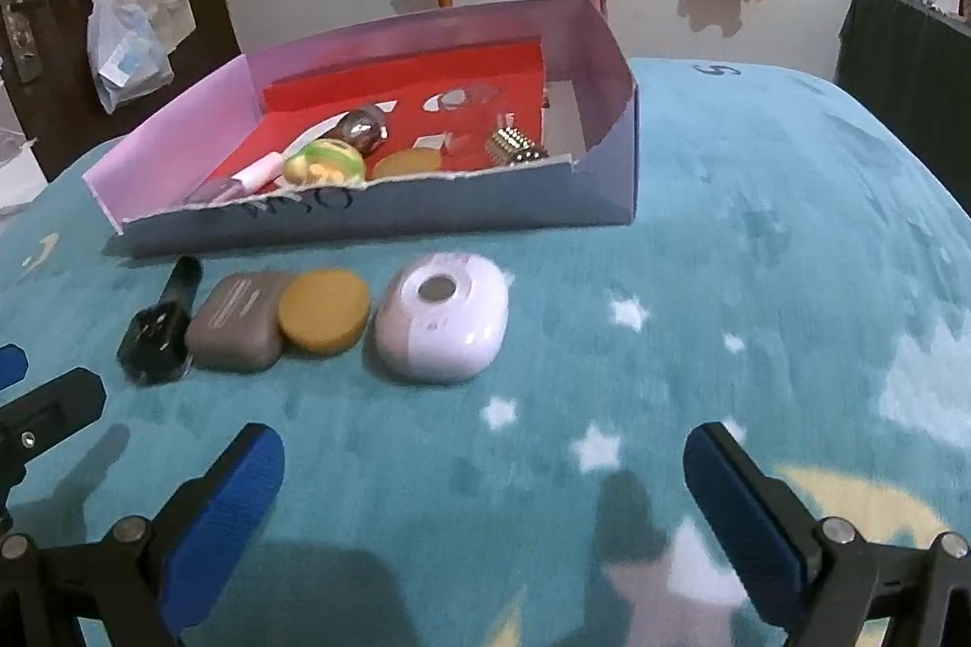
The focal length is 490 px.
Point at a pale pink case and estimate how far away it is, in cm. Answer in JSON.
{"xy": [443, 315], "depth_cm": 16.0}
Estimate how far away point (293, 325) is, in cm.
17.5
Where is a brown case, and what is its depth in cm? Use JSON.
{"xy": [240, 328], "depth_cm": 17.7}
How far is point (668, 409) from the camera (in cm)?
14.6
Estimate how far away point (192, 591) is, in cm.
5.9
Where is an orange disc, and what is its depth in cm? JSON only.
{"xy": [324, 311], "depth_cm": 18.0}
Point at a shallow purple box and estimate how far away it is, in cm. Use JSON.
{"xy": [607, 206], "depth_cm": 21.0}
